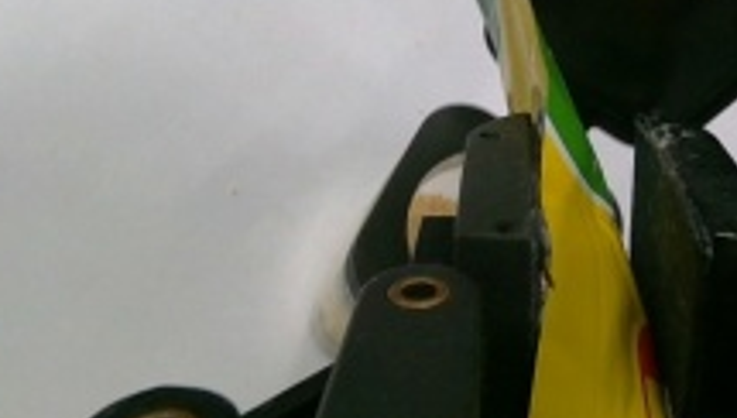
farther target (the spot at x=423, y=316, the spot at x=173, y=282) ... spot at x=173, y=282
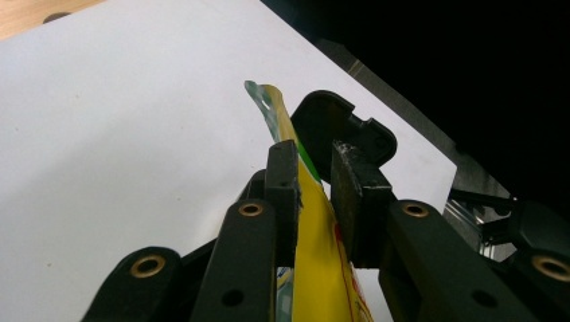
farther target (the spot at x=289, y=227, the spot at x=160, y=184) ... spot at x=160, y=184
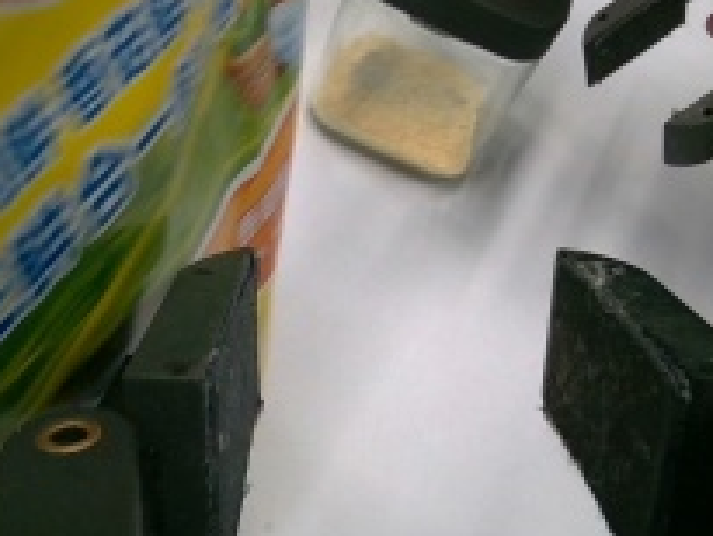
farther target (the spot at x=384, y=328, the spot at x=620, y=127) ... spot at x=620, y=127
